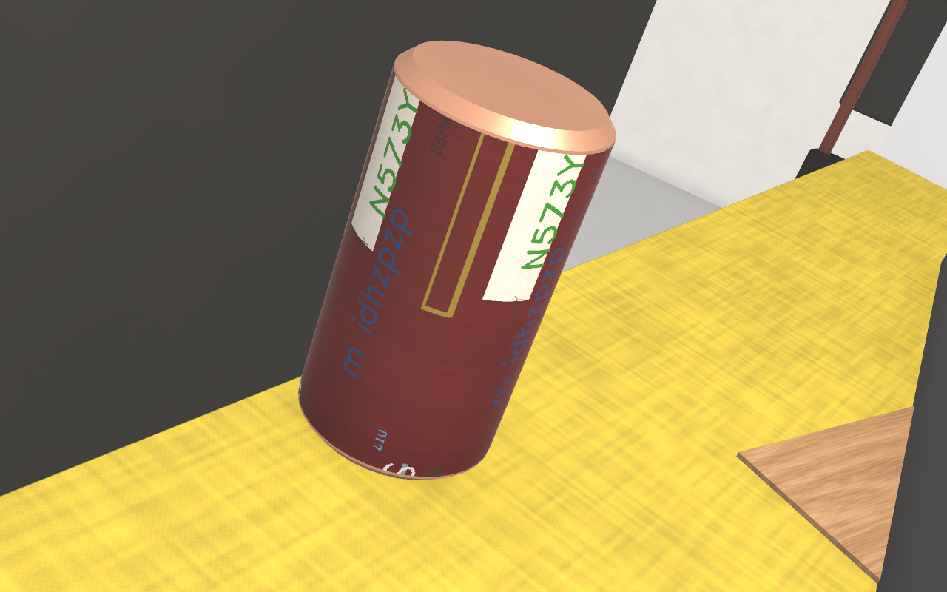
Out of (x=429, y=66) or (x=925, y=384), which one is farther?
(x=925, y=384)

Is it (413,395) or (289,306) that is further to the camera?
(289,306)

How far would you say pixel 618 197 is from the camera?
3.164m

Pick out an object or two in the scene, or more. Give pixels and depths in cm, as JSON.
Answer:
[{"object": "can", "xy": [450, 256], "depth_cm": 30.3}]

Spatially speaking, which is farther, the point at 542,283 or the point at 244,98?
the point at 244,98

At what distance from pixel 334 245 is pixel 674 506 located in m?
0.436

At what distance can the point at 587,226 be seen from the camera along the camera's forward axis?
291.5 centimetres

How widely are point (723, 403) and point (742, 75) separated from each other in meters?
2.924

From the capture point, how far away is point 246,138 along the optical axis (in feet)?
2.091

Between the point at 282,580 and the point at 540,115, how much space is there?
0.141 metres

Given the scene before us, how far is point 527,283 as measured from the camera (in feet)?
1.029

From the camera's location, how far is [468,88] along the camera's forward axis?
0.297 metres

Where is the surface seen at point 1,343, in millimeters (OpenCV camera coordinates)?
(-243, 25, 572)

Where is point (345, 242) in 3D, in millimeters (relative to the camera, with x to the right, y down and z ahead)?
(-38, -16, 328)

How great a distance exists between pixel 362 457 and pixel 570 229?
9.4 centimetres

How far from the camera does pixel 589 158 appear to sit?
0.980 feet

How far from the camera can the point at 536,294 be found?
32.0cm

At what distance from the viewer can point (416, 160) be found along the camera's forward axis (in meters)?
0.297
